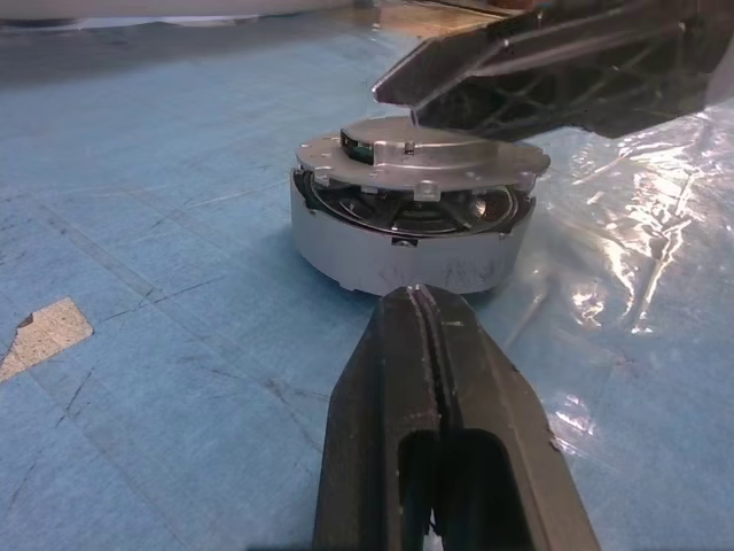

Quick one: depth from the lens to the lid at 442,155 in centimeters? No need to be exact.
14 centimeters

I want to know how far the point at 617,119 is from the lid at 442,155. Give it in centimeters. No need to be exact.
5 centimeters

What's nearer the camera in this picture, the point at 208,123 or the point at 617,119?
The point at 617,119

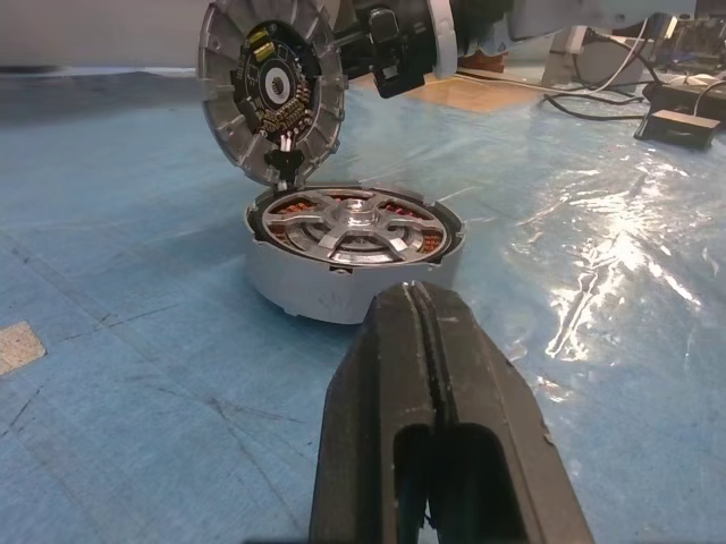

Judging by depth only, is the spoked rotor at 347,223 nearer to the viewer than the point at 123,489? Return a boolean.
False

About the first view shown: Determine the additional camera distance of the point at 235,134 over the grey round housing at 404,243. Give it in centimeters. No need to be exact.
15 centimeters

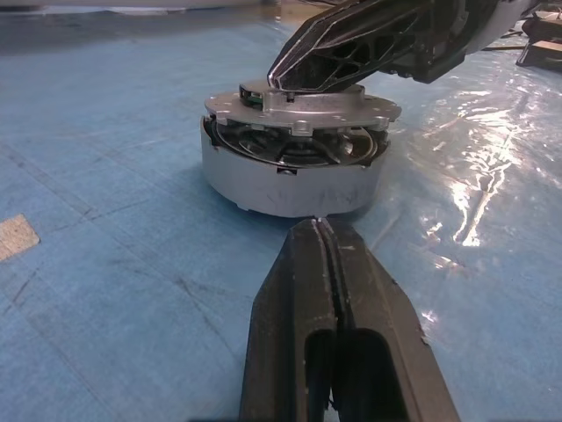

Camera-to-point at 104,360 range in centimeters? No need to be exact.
10 centimeters

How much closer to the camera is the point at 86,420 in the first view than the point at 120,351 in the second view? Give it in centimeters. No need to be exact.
4 centimeters

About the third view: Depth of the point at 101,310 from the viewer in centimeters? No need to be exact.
11 centimeters

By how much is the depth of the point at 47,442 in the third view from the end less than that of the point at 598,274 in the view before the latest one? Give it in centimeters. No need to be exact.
13 centimeters

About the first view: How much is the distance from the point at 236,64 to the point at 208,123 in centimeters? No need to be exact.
18 centimeters

